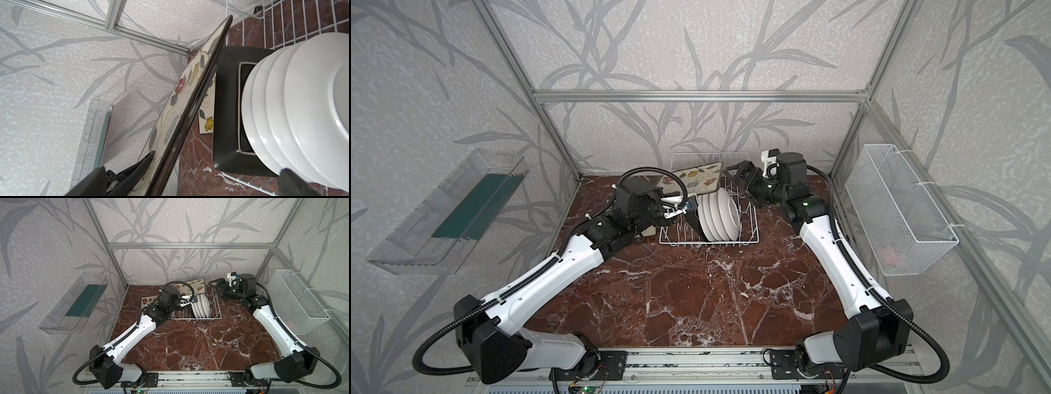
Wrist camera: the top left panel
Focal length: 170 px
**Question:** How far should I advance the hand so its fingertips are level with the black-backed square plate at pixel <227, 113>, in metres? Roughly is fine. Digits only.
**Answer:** 0.16

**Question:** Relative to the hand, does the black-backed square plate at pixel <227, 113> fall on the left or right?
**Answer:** right

